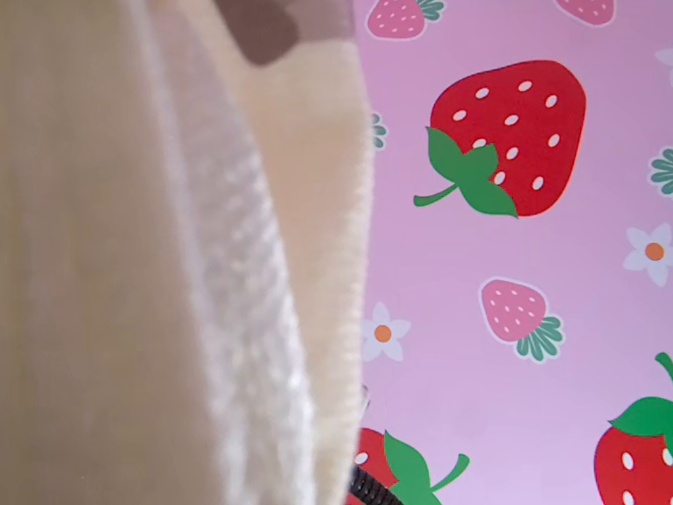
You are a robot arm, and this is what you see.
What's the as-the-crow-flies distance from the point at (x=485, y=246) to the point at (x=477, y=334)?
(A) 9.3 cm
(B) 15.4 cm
(A) 9.3 cm
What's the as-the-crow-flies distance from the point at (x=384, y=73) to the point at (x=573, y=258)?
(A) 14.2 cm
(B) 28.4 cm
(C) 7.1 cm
(B) 28.4 cm
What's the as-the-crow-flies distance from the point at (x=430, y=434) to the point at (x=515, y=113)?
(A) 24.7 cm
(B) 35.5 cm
(B) 35.5 cm
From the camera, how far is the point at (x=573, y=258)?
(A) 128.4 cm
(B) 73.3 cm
(B) 73.3 cm
